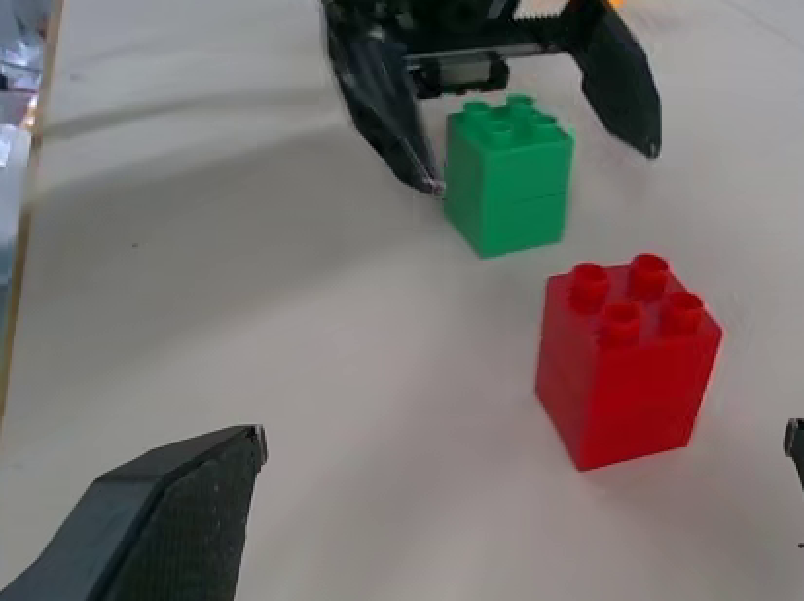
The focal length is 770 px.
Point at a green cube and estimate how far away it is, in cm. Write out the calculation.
Position in the image: (509, 152)
Opposite edges: (506, 252), (512, 95)
Apparent size = sqrt((512 - 506)**2 + (252 - 95)**2) = 157 px
Real size ~ 5.1 cm
Depth = focal length * real size / apparent size = 770 * 5.1 / 157 = 25.0 cm
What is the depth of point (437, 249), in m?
0.260
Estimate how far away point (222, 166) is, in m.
0.293
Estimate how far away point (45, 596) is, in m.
0.061
